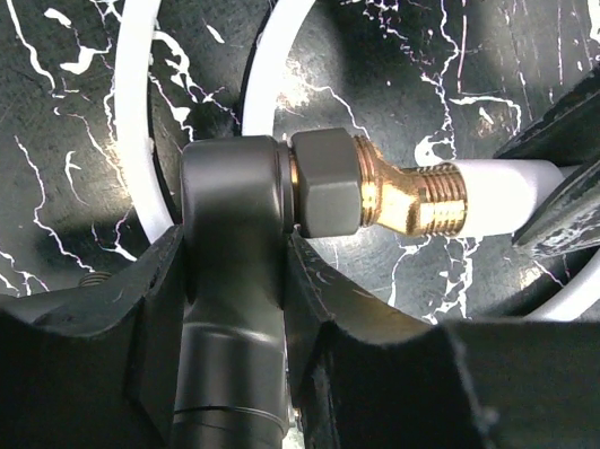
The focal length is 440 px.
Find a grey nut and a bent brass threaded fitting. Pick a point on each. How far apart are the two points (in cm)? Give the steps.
Grey nut: pixel (324, 152), depth ≈ 11.0 cm
Bent brass threaded fitting: pixel (420, 201), depth ≈ 11.4 cm
Gap in the image plane ≈ 2.9 cm
Depth gap = 11.4 - 11.0 = 0.4 cm
Straight-line distance = √(gap in the image plane² + depth gap²) = √(2.9² + 0.4²) = 2.9 cm
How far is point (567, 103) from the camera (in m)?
0.107
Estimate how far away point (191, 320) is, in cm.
13.1
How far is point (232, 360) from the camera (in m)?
0.125
